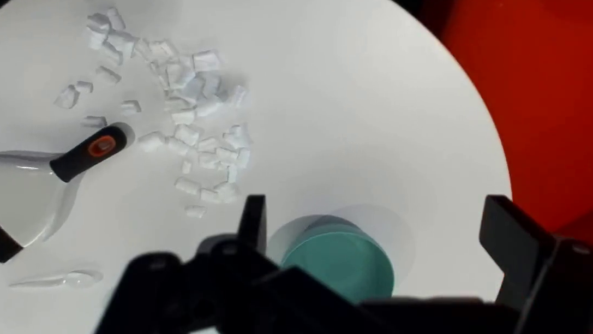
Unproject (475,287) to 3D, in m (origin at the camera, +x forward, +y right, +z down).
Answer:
(0.677, 0.303, 0.204)

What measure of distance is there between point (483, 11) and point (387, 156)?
513 millimetres

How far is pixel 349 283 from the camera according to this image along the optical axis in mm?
638

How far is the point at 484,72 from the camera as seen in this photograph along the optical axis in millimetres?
899

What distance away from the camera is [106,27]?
498 millimetres

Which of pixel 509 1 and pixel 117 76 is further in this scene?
pixel 509 1

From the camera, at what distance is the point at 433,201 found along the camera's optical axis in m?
0.62

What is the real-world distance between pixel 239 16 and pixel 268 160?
198mm

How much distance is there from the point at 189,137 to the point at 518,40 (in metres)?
0.76

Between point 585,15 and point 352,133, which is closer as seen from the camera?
point 352,133

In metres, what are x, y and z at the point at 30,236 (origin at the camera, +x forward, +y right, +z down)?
(0.549, -0.363, 0.094)

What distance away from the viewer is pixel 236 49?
52.6cm

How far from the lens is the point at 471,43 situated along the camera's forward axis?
0.89 m

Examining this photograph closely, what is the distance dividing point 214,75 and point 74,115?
19.5 cm

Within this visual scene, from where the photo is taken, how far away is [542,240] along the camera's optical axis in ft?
0.41

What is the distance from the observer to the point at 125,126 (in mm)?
547

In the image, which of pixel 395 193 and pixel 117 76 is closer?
pixel 117 76

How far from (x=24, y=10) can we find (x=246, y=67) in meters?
0.28

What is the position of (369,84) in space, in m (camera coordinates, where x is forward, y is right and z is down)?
(0.556, 0.102, -0.114)

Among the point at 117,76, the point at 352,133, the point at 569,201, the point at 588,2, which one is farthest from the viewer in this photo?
the point at 569,201

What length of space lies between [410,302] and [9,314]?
76.3 cm

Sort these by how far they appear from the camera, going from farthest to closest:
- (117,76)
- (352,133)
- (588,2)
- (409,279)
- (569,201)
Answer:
1. (569,201)
2. (588,2)
3. (409,279)
4. (352,133)
5. (117,76)

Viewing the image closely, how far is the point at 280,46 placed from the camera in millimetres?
530
